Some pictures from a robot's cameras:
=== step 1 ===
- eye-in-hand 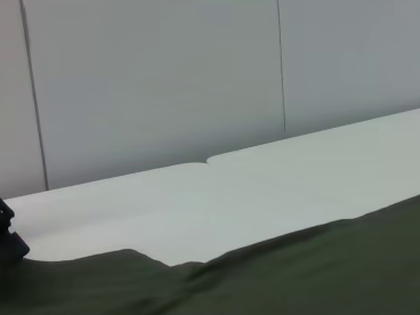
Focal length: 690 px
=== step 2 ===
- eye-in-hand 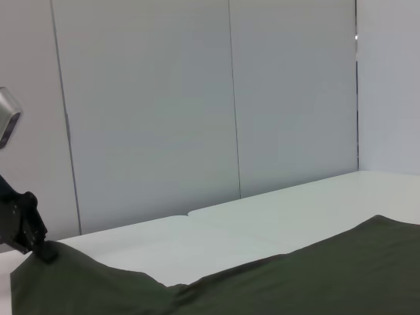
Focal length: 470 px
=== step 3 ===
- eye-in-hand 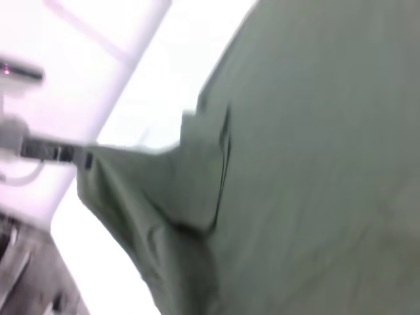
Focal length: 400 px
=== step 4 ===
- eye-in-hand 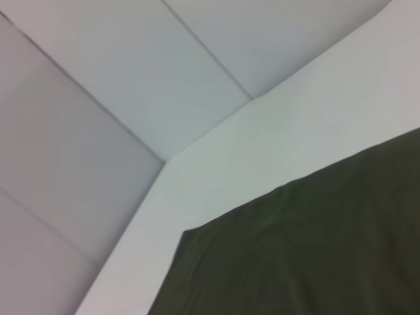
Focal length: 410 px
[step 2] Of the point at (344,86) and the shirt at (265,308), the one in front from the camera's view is the shirt at (265,308).
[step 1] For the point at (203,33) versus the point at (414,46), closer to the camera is the point at (203,33).
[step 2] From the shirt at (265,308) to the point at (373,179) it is 77.0cm.
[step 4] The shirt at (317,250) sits 45.7cm from the camera.
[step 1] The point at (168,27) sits 98.1cm from the camera.
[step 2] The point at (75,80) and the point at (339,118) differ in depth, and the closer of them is the point at (75,80).
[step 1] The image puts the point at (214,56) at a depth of 102.5cm.
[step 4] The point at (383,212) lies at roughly 41.9cm from the camera.
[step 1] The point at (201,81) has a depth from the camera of 102.3cm.
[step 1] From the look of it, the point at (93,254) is 63.4cm from the camera.
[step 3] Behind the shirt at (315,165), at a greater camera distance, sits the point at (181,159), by 18.8cm.
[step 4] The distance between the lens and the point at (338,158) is 56.4cm.
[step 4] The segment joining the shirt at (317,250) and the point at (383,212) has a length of 8.3cm.
